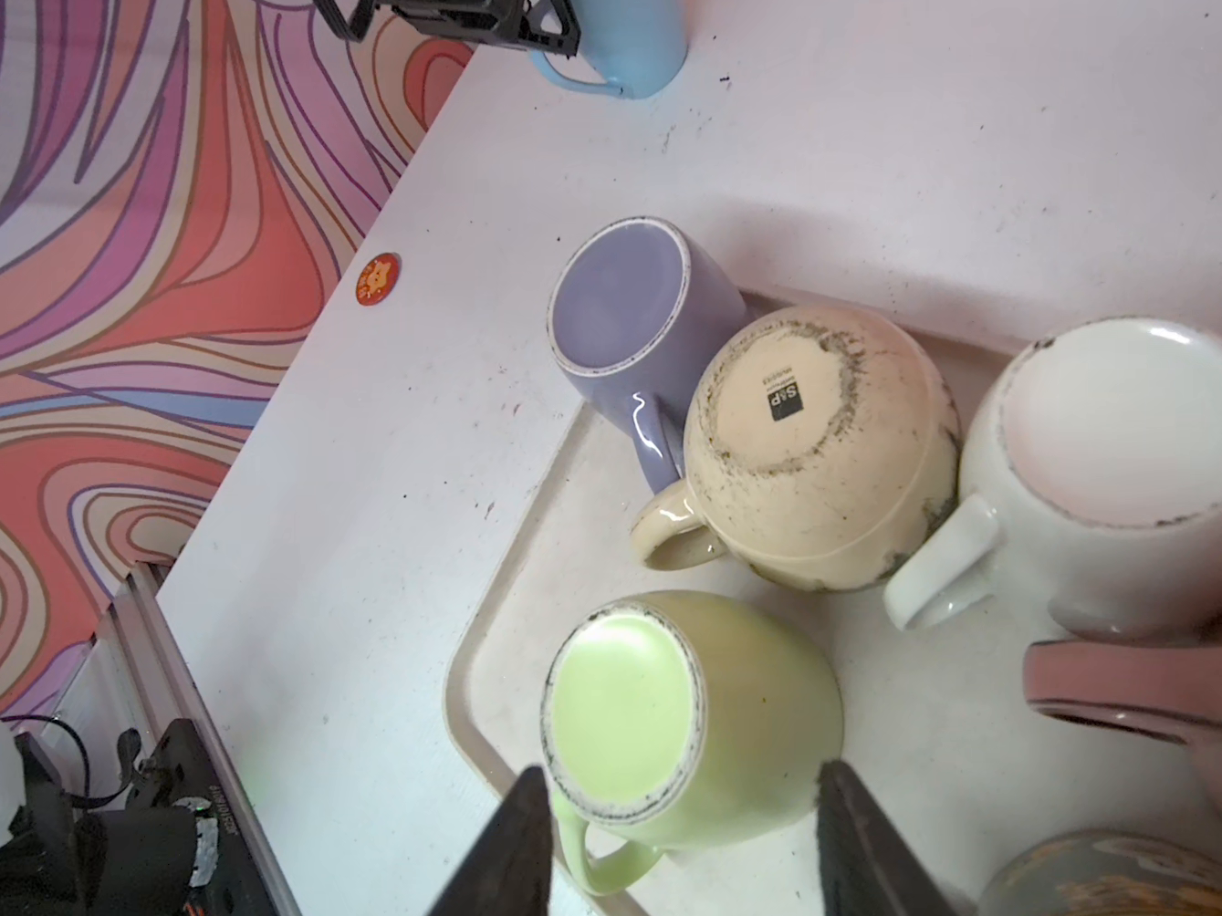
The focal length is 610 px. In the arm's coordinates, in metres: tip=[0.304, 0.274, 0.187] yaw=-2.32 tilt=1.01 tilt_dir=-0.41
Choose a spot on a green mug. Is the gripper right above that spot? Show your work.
Green mug: pixel (743, 707)
Going straight down, the gripper lands at: (880, 773)
Offset right in the image ≈ -0.020 m
Offset up in the image ≈ 0.018 m
Image right, in the arm's axes = (cos(yaw), sin(yaw)) = (cos(-2.32), sin(-2.32)) = (-0.681, -0.732)
Image up, in the arm's axes = (-sin(yaw), cos(yaw)) = (0.732, -0.681)
Move = offset right × image right + offset up × image up = -0.020 × (-0.681, -0.732) + 0.018 × (0.732, -0.681) = (0.027, 0.002) m
New position = tip + move = (0.304, 0.274) + (0.027, 0.002) = (0.331, 0.276) m
Length of the move = √(0.027² + 0.002²) = 0.027 m
Lined up (within 0.02 m)? 0.027 ≥ 0.02, so no
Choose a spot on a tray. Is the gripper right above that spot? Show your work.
Tray: pixel (510, 623)
Going straight down, the gripper lands at: (880, 773)
Offset right in the image ≈ -0.189 m
Offset up in the image ≈ 0.071 m
Image right, in the arm's axes = (cos(yaw), sin(yaw)) = (cos(-2.32), sin(-2.32)) = (-0.681, -0.732)
Image up, in the arm's axes = (-sin(yaw), cos(yaw)) = (0.732, -0.681)
Move = offset right × image right + offset up × image up = -0.189 × (-0.681, -0.732) + 0.071 × (0.732, -0.681) = (0.181, 0.090) m
New position = tip + move = (0.304, 0.274) + (0.181, 0.090) = (0.485, 0.364) m
Length of the move = √(0.181² + 0.090²) = 0.202 m
Lined up (within 0.02 m)? 0.202 ≥ 0.02, so no
